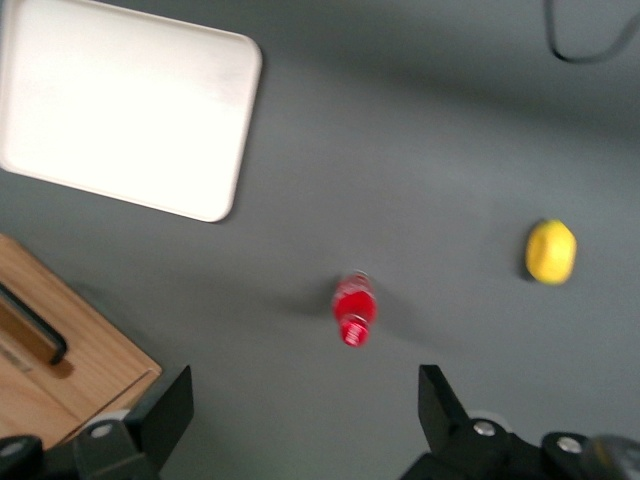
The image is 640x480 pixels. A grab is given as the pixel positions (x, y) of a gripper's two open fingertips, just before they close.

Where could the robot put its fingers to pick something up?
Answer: [[515, 262], [577, 257]]

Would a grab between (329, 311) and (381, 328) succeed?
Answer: Yes

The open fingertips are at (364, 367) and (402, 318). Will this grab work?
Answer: No

